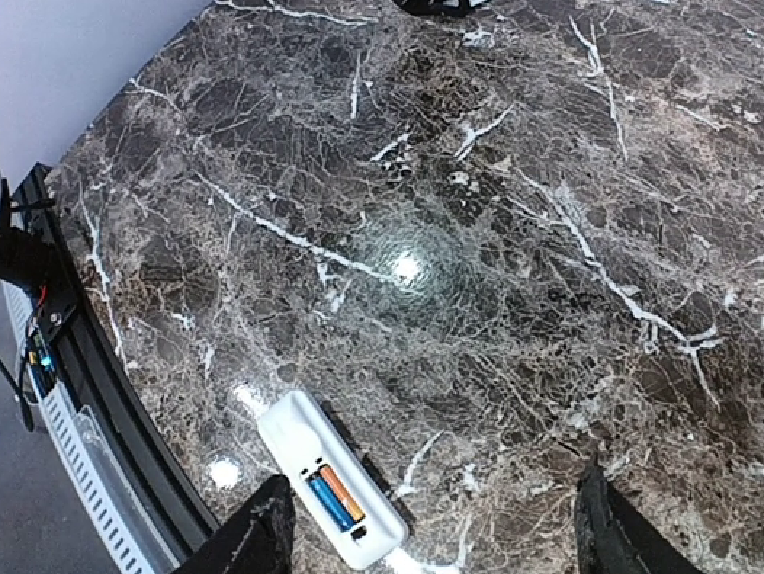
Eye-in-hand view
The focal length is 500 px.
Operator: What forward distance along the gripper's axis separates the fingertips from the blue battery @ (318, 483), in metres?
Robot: ~0.143 m
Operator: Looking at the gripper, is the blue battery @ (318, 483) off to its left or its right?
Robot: left
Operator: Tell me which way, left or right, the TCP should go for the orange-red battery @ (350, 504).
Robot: left
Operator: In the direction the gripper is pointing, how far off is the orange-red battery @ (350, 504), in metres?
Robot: ~0.130 m
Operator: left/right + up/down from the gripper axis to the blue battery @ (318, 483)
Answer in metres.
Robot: left by 0.077 m; down by 0.185 m
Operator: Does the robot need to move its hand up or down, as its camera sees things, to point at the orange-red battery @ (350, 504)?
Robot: down
